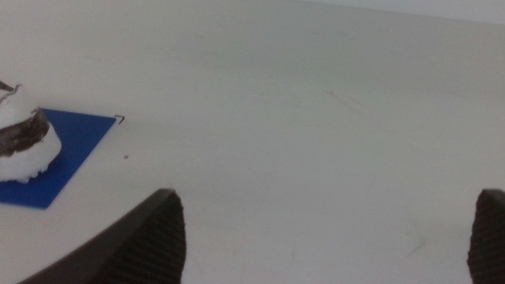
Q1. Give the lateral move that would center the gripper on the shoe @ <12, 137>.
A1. 7.6 inches left.

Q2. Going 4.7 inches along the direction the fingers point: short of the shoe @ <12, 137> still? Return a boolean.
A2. true

